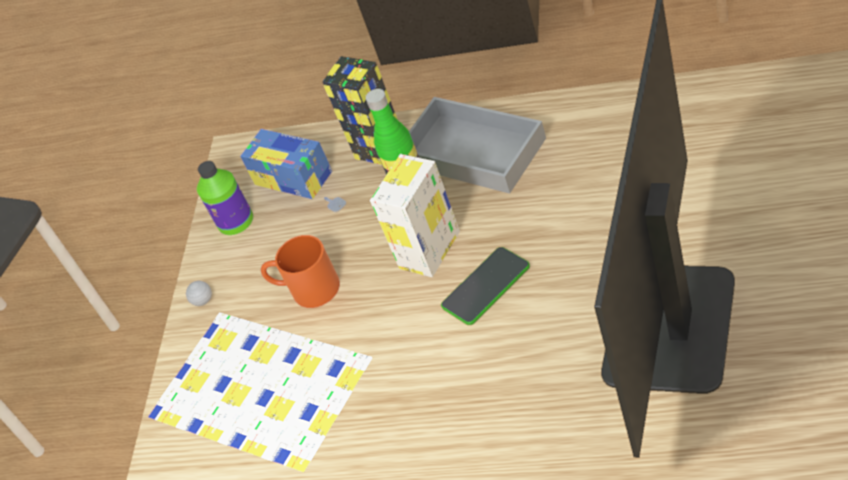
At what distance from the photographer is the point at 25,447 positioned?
3.177 meters

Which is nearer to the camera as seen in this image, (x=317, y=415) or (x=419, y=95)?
(x=317, y=415)

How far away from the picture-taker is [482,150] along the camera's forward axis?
2205 mm

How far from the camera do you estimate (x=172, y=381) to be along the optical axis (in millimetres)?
2052

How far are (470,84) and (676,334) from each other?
1883 mm

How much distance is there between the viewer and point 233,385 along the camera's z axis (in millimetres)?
2015

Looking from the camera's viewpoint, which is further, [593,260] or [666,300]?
[593,260]

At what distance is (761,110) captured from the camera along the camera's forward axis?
82.87 inches

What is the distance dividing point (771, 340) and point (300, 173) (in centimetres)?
82.4

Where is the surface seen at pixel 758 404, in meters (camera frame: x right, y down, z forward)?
(0.451, 0.222, 1.758)

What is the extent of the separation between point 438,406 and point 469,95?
1819 millimetres

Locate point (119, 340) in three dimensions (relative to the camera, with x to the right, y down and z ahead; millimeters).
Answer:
(-776, 256, 3329)

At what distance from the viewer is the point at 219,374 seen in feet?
6.682

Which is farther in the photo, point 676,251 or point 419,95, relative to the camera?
point 419,95

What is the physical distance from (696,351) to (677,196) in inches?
9.02

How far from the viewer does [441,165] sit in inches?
85.47

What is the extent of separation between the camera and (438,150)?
2.233 meters

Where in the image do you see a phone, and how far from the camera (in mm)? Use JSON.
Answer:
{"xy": [485, 285], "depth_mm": 2005}
